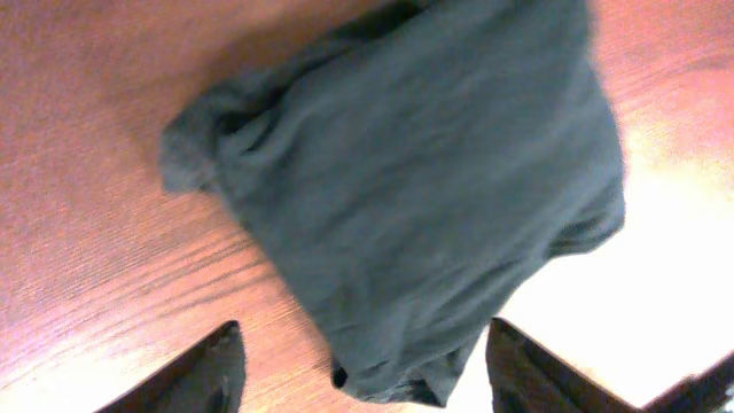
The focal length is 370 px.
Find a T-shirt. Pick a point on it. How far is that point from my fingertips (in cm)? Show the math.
Where the fingertips would meet: pixel (364, 339), depth ~ 9.5 cm
T-shirt: pixel (414, 196), depth ~ 18.7 cm
Ahead = object depth - fingertip depth = 18.7 - 9.5 = 9.2 cm
Right of the fingertips ~ 2.4 cm
Down from the fingertips ~ -3.9 cm
Total distance = sqrt(ahead**2 + right**2 + down**2) = sqrt(9.2**2 + 2.4**2 + (-3.9)**2) = 10.3 cm
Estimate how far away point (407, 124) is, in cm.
17.9
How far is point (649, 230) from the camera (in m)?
0.302
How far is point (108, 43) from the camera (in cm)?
16.2
